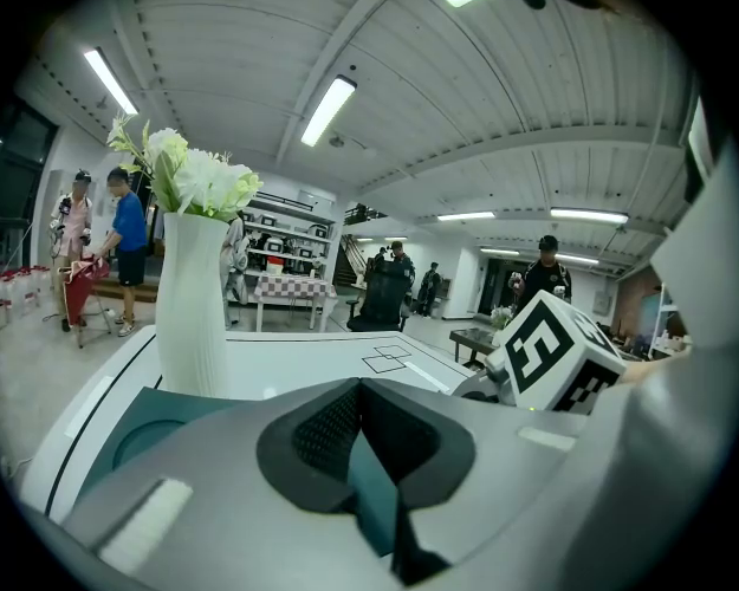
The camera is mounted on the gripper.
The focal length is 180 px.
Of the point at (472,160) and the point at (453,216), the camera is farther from the point at (453,216).
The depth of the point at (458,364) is 0.5 m.
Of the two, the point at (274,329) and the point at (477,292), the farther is the point at (477,292).
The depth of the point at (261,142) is 2.2 m.
